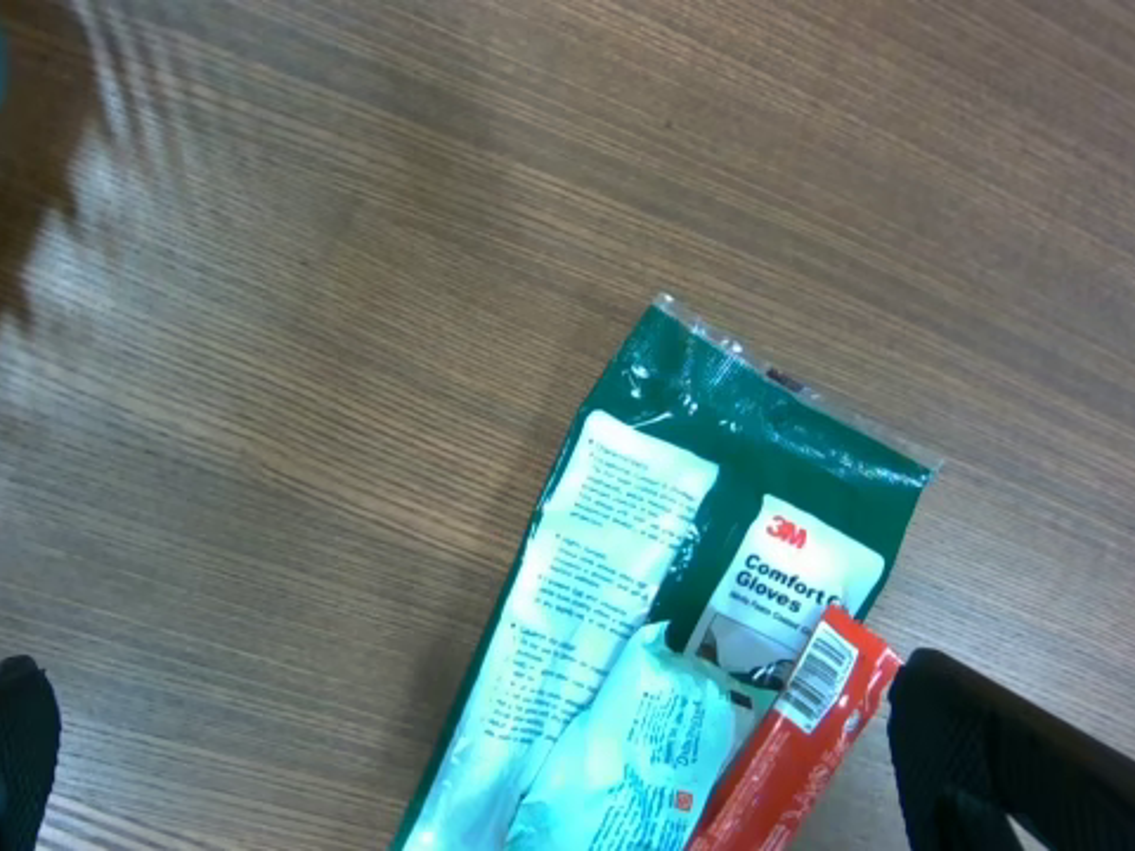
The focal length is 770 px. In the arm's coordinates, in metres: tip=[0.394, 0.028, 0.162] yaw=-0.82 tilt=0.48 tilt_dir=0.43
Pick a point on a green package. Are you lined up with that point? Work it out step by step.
Green package: at (653, 589)
Where the gripper would land: (406, 522)
Offset right in the image: about 0.086 m
Offset up in the image: about -0.023 m
Image right, in the arm's axes = (cos(yaw), sin(yaw)) = (cos(-0.82), sin(-0.82)) = (0.682, -0.731)
Image up, in the arm's axes = (-sin(yaw), cos(yaw)) = (0.731, 0.682)
Move = offset right * image right + offset up * image up = 0.086 * (0.682, -0.731) + (-0.023) * (0.731, 0.682) = (0.042, -0.079) m
Target = tip + move = (0.394, 0.028) + (0.042, -0.079) = (0.436, -0.051) m
Distance to move = sqrt(0.042^2 + (-0.079)^2) = 0.089 m
Lined up (within 0.02 m)? 0.089 >= 0.02, so no
